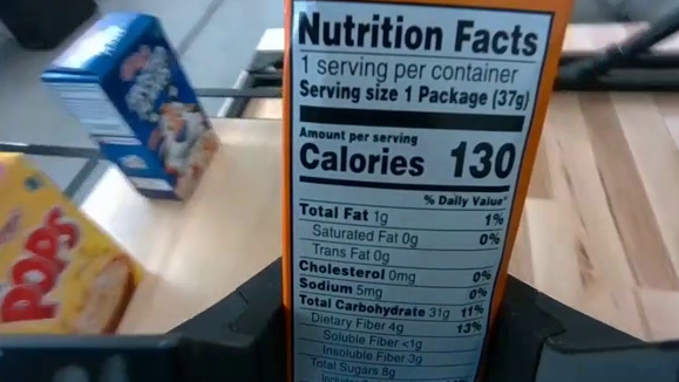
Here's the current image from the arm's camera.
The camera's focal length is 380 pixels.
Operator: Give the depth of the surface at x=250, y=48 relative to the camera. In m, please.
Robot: 2.447 metres.
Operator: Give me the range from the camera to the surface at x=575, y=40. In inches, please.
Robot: 23.8 inches.
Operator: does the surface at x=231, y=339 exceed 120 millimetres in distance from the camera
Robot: No.
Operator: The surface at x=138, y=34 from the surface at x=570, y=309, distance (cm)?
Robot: 27.9 centimetres.
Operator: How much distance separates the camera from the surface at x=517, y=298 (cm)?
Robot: 7.1 centimetres.
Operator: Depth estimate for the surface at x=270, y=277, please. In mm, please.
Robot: 81 millimetres.
